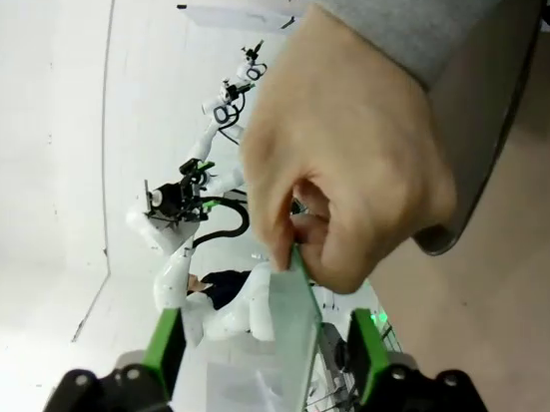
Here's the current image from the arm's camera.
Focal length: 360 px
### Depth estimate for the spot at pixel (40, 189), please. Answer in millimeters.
3054

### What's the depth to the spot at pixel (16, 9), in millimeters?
2281

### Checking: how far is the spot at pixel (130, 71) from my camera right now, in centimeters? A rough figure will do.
272

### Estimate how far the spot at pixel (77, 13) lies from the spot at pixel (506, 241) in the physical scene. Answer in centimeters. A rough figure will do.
330

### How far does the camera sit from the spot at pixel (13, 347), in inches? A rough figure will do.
93

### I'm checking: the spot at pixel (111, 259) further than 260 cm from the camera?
yes

